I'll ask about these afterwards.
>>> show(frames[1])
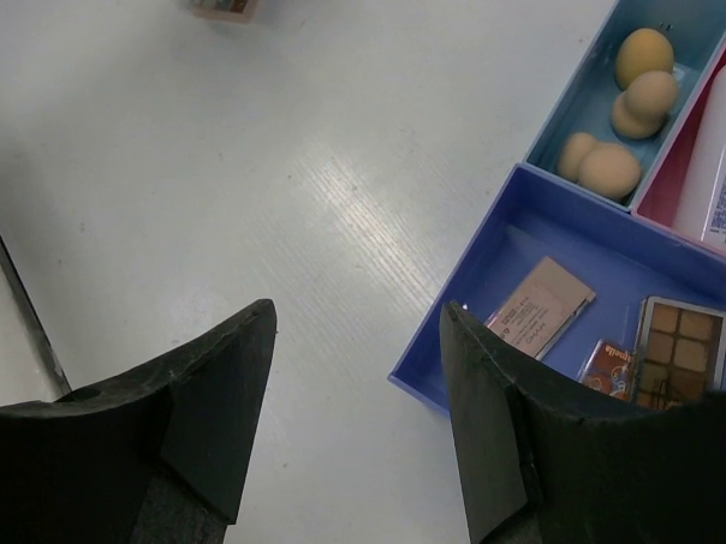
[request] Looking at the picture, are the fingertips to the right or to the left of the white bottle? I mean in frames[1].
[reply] left
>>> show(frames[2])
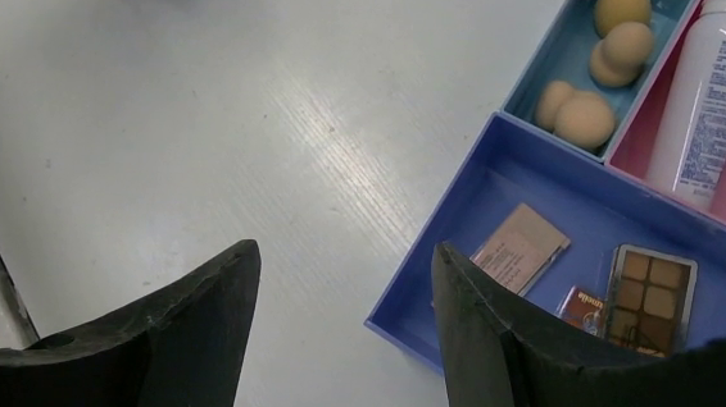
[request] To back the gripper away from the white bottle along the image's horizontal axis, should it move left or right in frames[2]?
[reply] left
